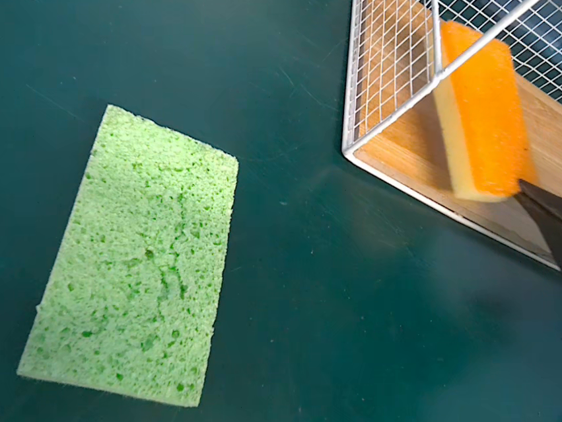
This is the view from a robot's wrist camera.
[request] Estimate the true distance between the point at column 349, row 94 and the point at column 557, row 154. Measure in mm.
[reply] 243 mm
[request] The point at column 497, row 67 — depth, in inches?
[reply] 12.8 in
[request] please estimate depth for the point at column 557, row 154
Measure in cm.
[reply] 43.0 cm
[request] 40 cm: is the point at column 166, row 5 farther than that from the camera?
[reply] no
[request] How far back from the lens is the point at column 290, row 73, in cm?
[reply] 30.1 cm
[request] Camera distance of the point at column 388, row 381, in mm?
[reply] 256 mm
